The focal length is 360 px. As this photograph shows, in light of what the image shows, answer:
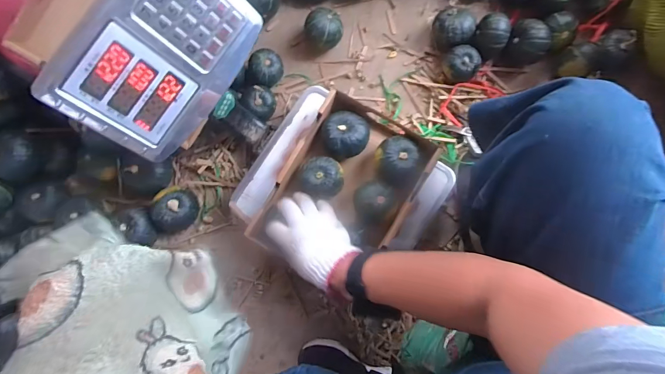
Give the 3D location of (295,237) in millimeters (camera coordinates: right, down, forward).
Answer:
(-52, 73, 511)

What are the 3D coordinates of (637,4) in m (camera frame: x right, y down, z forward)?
(0.585, -0.350, 0.684)

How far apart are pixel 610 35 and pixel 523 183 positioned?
1.948 feet

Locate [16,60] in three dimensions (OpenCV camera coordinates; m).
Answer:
(-0.545, -0.219, 0.614)

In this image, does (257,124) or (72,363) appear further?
(257,124)

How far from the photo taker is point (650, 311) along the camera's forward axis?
343 millimetres

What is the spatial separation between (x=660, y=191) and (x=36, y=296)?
0.524 meters

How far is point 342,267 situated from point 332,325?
0.310m

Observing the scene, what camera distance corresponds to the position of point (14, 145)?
0.693m

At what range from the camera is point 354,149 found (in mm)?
620

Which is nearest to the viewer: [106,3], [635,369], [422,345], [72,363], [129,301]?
[635,369]

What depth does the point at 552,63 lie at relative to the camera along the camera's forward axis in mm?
730

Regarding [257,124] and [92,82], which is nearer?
[92,82]

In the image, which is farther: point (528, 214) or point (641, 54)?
point (641, 54)

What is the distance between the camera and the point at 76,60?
15.60 inches

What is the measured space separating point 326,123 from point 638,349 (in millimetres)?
519

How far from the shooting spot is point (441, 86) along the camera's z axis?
746mm

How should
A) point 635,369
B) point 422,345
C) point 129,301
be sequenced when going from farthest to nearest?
point 422,345 > point 129,301 > point 635,369

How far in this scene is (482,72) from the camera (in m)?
0.757

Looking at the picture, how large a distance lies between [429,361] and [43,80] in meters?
0.618

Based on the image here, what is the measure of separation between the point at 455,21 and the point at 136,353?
745mm

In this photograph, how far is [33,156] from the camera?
2.347 ft

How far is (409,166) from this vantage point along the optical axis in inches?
23.59
